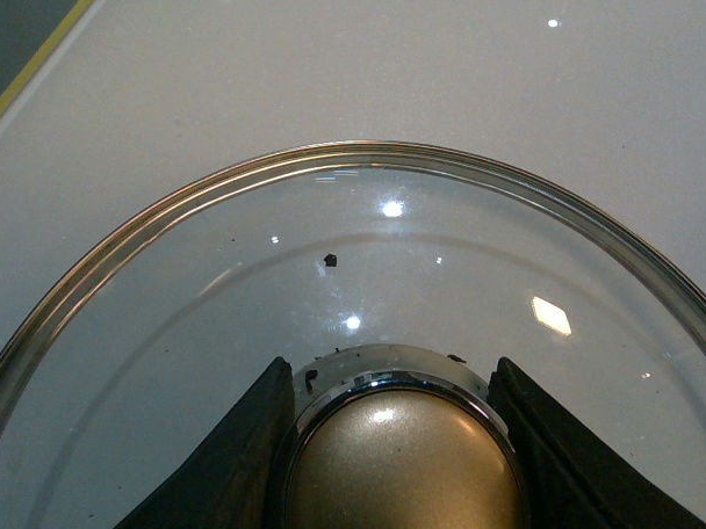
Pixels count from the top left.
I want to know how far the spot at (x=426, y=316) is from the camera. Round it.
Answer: 17cm
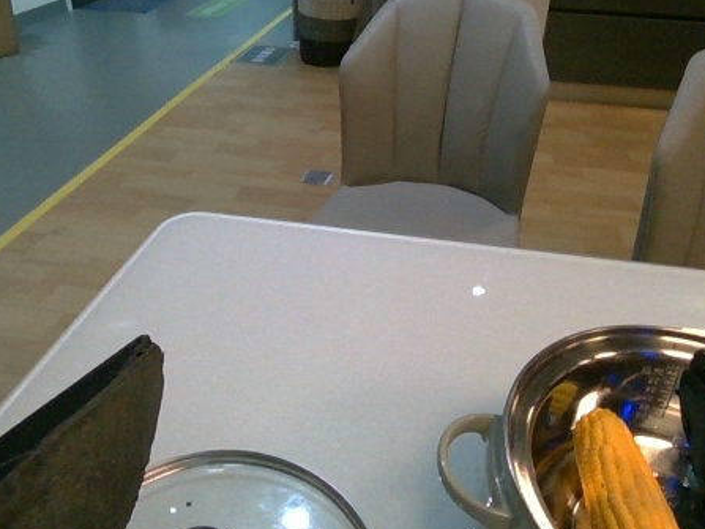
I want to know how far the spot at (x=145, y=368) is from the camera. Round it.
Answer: 9cm
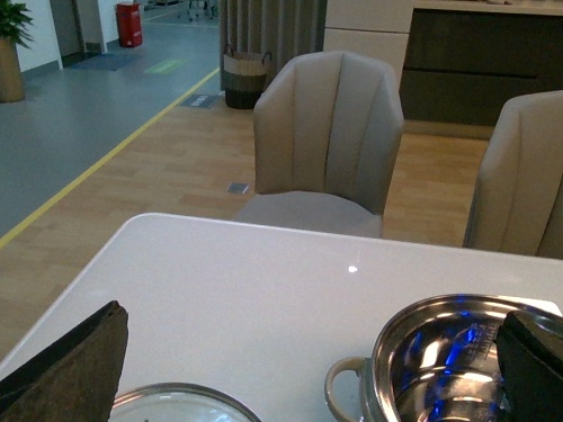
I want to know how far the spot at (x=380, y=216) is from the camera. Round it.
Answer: 150cm
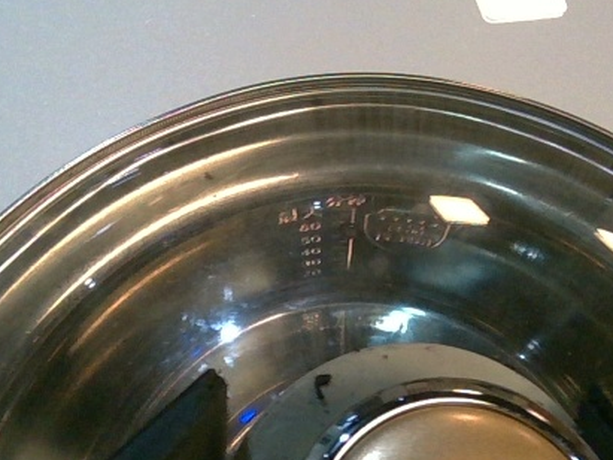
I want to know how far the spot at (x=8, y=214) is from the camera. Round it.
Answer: 15cm
